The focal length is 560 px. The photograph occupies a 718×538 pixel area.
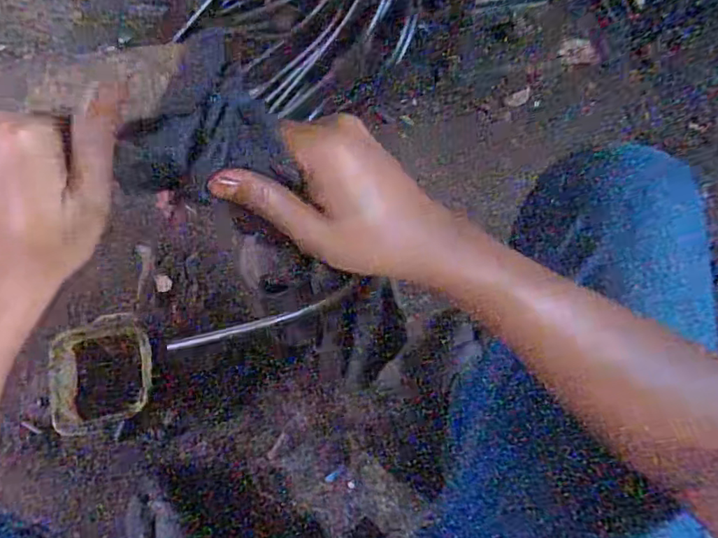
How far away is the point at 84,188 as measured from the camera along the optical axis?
250 mm

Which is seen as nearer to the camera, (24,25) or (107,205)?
(107,205)

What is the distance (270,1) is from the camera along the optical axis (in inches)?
30.32

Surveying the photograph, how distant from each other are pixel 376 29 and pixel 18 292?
596 millimetres

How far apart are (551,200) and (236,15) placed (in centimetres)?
54.4

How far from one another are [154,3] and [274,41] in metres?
0.432

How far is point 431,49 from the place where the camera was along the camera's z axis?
0.696 metres

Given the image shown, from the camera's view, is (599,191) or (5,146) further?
(599,191)

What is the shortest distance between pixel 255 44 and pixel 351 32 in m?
0.155

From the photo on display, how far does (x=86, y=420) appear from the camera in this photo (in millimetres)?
757

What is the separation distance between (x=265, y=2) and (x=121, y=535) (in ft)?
2.422

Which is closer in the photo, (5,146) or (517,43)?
(5,146)

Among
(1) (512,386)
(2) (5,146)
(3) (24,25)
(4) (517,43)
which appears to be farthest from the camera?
(3) (24,25)

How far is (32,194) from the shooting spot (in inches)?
9.64

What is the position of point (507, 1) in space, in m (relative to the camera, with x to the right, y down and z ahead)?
(0.152, -0.281, 0.605)

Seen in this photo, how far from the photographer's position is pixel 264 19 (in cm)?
78.1

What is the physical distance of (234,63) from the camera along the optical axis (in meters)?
0.815

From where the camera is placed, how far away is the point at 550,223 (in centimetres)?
53.8

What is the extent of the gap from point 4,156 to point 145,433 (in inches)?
23.57

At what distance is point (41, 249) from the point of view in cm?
25.6

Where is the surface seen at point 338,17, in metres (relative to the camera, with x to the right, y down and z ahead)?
(-0.029, -0.327, 0.723)

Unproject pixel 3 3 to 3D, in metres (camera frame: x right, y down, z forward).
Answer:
(-0.733, -0.548, 1.074)

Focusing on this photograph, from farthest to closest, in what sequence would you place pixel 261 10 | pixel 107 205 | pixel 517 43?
pixel 261 10 > pixel 517 43 > pixel 107 205
